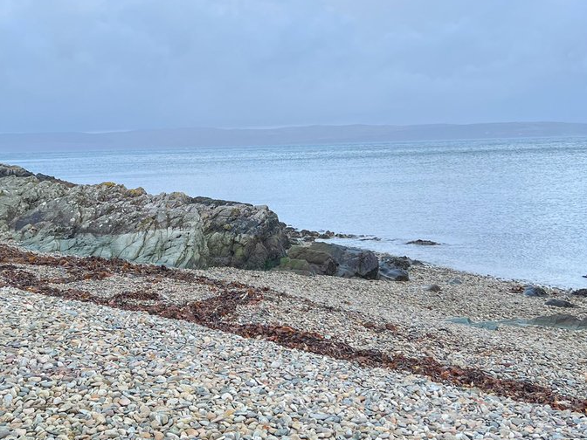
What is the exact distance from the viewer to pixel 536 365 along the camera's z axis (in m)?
13.1

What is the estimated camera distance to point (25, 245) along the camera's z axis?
21637 millimetres

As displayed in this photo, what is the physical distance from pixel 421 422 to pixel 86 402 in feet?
11.8

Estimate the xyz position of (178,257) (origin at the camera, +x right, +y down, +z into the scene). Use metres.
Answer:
(-3.84, 1.24, 20.91)

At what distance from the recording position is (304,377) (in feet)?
27.9

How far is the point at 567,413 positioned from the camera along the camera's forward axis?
9108mm

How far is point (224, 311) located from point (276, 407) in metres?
7.58

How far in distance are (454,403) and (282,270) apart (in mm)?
15238

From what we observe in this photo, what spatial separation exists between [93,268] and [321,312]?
23.0ft

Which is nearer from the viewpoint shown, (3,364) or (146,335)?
(3,364)

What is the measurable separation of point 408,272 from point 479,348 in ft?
42.8

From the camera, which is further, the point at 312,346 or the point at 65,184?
the point at 65,184

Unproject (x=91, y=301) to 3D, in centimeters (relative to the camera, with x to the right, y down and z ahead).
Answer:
(-426, 173, 1308)

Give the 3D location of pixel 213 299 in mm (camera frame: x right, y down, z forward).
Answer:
(-1994, 1945, 15653)

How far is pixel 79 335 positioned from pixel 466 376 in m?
6.15

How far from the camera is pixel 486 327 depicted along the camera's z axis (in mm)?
18069

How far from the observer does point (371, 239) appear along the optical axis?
122ft

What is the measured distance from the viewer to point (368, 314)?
54.5 ft

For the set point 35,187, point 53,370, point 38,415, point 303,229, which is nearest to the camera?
point 38,415

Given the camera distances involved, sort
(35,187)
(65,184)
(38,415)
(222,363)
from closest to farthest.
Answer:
(38,415)
(222,363)
(35,187)
(65,184)

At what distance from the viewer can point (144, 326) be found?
10319mm

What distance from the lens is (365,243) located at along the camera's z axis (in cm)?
3603

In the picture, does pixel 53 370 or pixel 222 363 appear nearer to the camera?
pixel 53 370
